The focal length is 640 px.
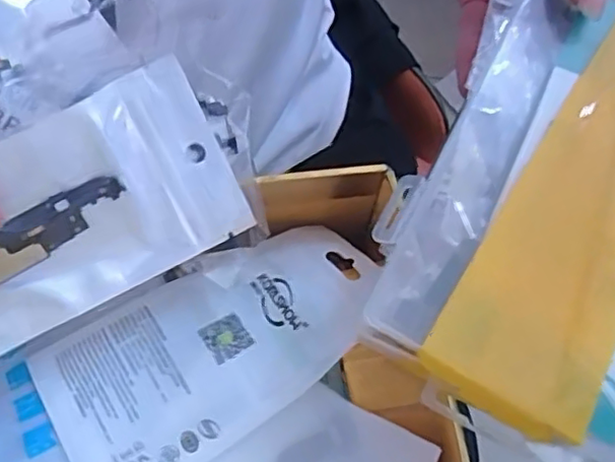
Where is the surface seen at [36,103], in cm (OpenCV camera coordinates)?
(-9.5, -4.5, 22.5)

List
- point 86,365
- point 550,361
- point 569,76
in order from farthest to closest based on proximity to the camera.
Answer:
point 86,365 → point 569,76 → point 550,361

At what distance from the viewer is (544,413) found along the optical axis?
0.668 ft

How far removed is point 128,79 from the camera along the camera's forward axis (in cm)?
23.5

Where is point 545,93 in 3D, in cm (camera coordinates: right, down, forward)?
(9.1, -5.2, 23.9)

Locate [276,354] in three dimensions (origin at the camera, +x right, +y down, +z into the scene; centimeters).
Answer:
(-1.3, 5.1, 26.6)

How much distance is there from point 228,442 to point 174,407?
27mm

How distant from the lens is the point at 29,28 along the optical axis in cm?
22.6

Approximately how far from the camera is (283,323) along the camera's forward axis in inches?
10.67

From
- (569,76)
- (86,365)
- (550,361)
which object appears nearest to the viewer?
(550,361)

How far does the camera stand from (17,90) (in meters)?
0.223

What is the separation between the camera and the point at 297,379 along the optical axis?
25.7 centimetres

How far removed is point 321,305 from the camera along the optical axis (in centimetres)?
27.0

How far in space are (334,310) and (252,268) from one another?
0.046 metres

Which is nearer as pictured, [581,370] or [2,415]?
[581,370]

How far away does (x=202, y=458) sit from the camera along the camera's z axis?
0.817ft

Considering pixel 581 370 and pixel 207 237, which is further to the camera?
pixel 207 237

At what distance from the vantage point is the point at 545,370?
0.207 m

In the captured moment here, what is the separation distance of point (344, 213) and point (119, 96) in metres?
0.127

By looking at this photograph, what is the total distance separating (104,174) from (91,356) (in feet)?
0.271

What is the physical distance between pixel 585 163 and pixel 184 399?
7.18 inches

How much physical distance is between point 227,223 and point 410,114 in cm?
33.9
